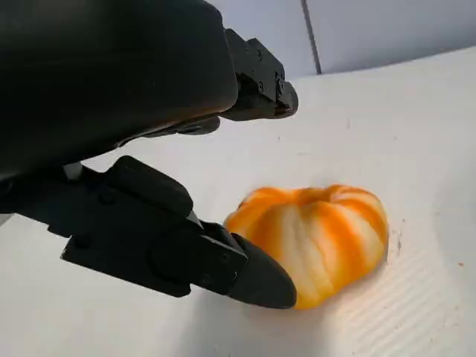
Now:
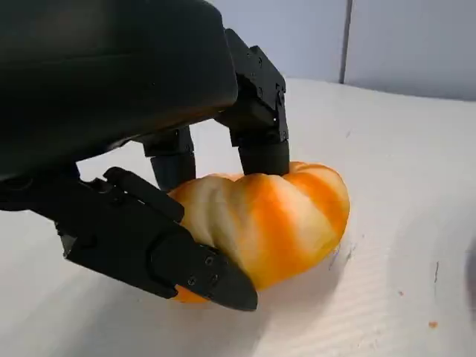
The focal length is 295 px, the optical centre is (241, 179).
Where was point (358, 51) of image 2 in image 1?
[326, 41]
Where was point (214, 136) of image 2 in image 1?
[226, 167]
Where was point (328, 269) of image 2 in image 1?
[385, 263]
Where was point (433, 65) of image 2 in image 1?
[401, 30]
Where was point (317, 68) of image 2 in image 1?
[292, 67]
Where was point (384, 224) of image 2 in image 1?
[417, 203]
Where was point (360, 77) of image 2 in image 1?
[336, 62]
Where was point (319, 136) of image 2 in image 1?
[322, 135]
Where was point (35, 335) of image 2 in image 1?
out of view
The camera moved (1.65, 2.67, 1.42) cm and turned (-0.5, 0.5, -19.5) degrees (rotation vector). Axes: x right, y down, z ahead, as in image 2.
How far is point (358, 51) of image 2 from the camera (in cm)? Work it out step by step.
Match in image 1: (326, 41)
Lens distortion: small
With the camera's turn undone = (326, 41) rotated by (0.5, -0.5, 19.5) degrees = (365, 74)
Parallax in y = 74 − 51 = 23 px
Pixels from centre = 74 − 179 = -105 px
Depth = (focal length × move down − pixels from centre × move ahead) / parallax = (295 × 2.67 − (-105) × 1.42) / 23 = (787.65 − (-149.1)) / 23 = 936.75 / 23 = 40.7 cm
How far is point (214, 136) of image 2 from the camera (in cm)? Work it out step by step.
Match in image 1: (226, 167)
Lens distortion: small
With the camera's turn undone = (226, 167) rotated by (0.5, -0.5, 19.5) degrees = (229, 160)
Parallax in y = 160 − 136 = 24 px
Pixels from centre = 160 − 179 = -19 px
Depth = (focal length × move down − pixels from centre × move ahead) / parallax = (295 × 2.67 − (-19) × 1.42) / 24 = (787.65 − (-26.98)) / 24 = 814.63 / 24 = 33.9 cm
